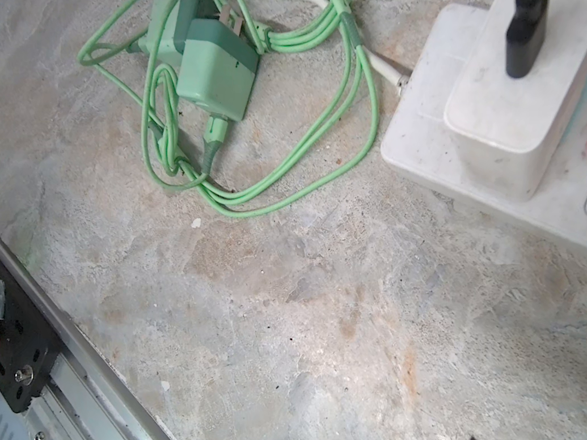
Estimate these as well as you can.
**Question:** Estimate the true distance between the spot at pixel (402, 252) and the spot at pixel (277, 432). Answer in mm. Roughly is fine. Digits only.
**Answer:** 129

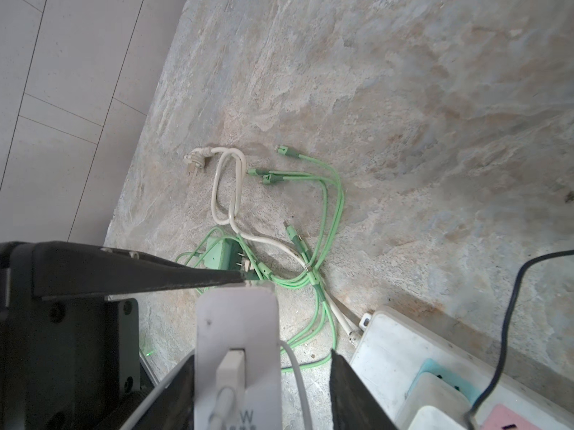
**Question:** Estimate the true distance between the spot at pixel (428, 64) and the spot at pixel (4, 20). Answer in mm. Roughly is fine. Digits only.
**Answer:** 587

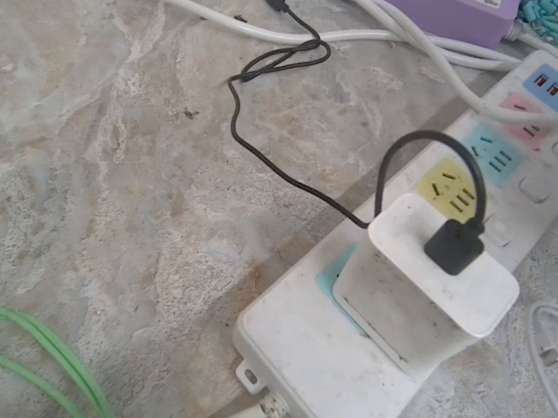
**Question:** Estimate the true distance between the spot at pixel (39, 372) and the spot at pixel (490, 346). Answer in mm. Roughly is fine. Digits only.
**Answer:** 240

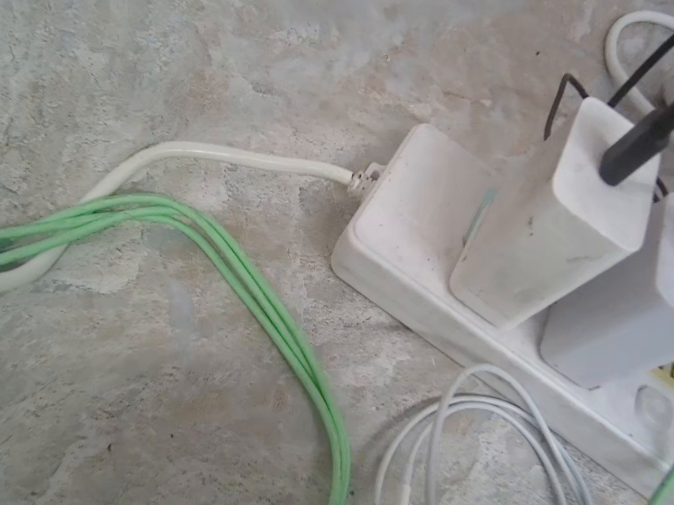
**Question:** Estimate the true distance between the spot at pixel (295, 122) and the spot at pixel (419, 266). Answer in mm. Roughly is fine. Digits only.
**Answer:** 105

